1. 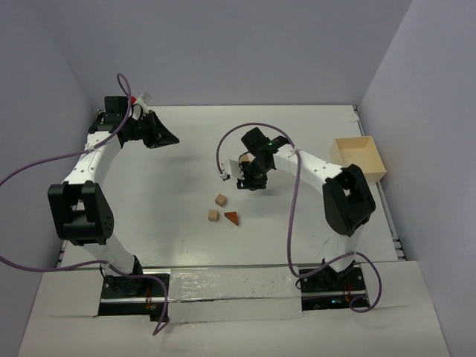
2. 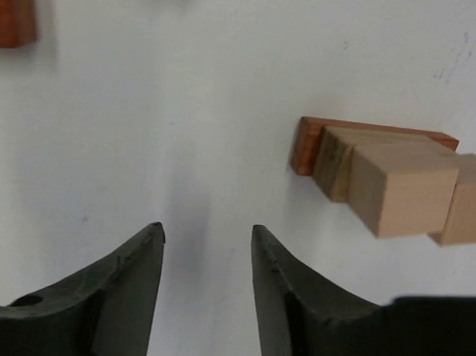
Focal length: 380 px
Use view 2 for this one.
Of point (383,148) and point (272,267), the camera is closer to point (272,267).
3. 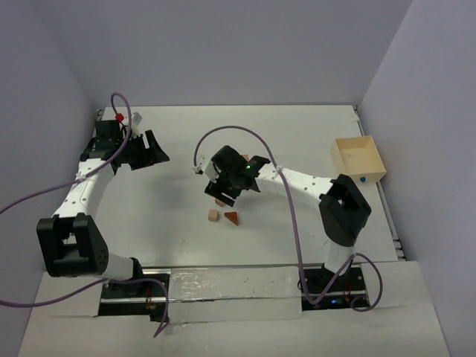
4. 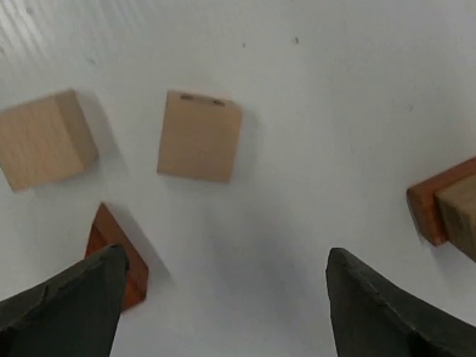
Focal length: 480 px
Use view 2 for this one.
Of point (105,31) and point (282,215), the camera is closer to point (105,31).
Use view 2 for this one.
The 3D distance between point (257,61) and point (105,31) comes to 0.074 metres.
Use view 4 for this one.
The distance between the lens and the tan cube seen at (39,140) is 0.180 metres.
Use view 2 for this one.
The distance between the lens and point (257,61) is 0.193 metres.
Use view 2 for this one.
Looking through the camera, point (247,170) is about 0.217 metres away.
